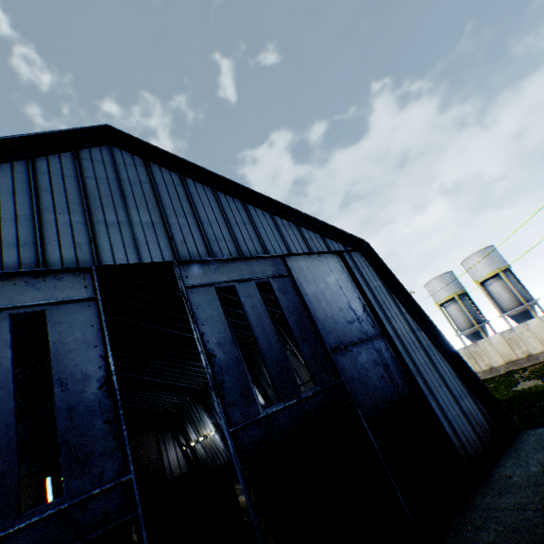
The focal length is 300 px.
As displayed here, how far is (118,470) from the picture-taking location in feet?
21.3

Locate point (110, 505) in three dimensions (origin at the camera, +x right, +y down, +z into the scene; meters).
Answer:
(-3.28, 4.76, 6.13)

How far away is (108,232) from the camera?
972 centimetres

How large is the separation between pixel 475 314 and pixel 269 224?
36666mm

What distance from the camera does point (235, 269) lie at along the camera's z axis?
11.2m

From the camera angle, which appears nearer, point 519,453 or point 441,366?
point 519,453

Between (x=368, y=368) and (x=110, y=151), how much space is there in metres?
13.1

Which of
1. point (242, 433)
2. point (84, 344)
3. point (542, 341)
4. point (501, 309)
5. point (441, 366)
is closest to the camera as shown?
point (84, 344)

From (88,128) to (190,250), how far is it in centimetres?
600

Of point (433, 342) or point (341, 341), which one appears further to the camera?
point (433, 342)

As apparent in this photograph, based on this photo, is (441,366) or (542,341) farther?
(542,341)

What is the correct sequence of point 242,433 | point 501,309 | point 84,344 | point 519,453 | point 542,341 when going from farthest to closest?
point 501,309 > point 542,341 > point 519,453 > point 242,433 > point 84,344

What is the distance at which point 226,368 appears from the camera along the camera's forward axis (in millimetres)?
8880

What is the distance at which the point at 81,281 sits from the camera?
8318 mm

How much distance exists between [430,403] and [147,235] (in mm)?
12584

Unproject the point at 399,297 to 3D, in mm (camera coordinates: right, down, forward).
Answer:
(6569, 1294, 15591)

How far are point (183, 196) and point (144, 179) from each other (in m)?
1.56

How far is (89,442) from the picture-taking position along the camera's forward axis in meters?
6.52

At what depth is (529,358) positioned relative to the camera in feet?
93.7

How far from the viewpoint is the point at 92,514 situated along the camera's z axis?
19.5 feet

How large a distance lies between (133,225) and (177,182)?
122 inches

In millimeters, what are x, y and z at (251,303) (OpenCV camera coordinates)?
(-719, 1115, 10651)

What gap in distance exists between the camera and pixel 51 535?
18.2 feet
